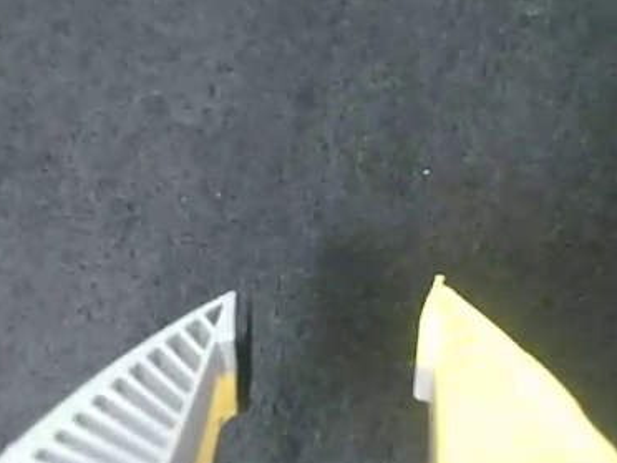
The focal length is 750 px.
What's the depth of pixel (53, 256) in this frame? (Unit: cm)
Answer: 14.5 centimeters.
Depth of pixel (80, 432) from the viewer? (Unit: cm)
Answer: 9.5 centimeters.
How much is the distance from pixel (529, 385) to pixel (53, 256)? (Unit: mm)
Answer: 90 millimeters.
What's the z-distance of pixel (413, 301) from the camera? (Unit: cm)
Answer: 14.6 centimeters.
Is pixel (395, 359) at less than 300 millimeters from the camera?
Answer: Yes.
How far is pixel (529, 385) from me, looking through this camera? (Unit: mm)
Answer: 104 millimeters.
